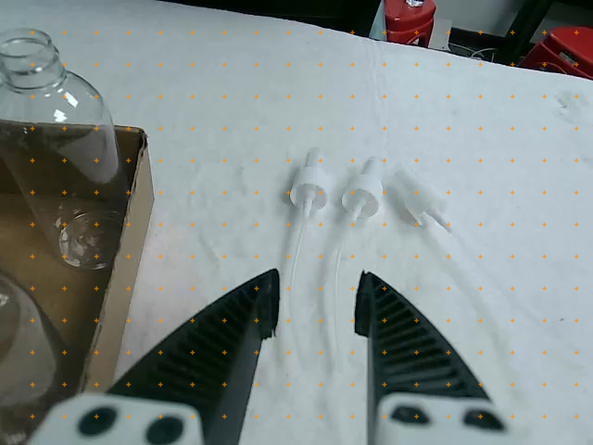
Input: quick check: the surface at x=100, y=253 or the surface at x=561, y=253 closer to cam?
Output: The surface at x=100, y=253
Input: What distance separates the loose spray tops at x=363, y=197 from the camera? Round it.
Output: 0.27 meters
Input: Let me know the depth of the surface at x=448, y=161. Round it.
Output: 0.32 meters
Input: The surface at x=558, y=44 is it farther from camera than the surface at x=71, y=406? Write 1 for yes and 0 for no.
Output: 1
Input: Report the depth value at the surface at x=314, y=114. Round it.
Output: 0.32 meters
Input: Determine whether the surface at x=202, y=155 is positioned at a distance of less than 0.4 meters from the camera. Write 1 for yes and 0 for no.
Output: 1
